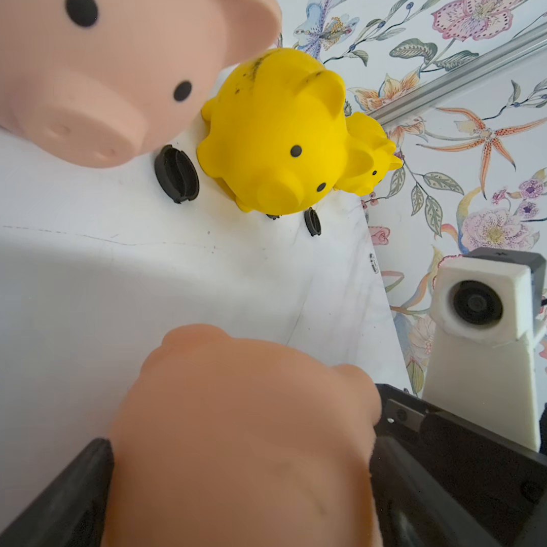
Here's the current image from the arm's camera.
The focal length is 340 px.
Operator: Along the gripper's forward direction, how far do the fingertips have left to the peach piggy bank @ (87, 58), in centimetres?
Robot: 4.3 centimetres
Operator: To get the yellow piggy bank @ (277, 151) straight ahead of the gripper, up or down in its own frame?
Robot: Up
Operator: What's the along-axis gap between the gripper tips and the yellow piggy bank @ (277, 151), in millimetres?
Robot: 161 millimetres
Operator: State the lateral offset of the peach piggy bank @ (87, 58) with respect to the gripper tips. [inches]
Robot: Left: 1.6 inches
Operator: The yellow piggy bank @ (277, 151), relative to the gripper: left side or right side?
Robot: Right
